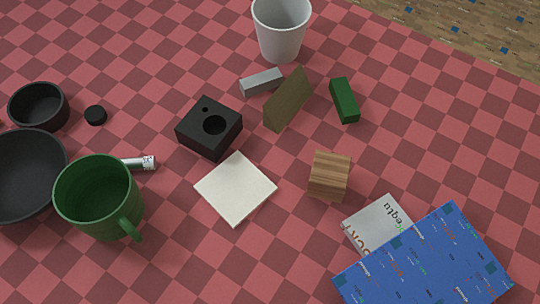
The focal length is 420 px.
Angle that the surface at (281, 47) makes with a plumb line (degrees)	9
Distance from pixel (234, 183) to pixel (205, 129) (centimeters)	8.6
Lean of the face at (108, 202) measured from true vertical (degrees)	90
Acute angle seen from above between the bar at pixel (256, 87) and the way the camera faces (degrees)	64
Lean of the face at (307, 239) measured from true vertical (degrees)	90
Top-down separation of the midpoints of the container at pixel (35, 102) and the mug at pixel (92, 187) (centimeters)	18.6
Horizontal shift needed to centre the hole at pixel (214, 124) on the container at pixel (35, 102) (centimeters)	24.6
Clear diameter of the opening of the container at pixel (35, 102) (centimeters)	6.7
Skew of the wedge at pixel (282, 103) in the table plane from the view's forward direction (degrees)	35
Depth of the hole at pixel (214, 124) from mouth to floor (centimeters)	2.3
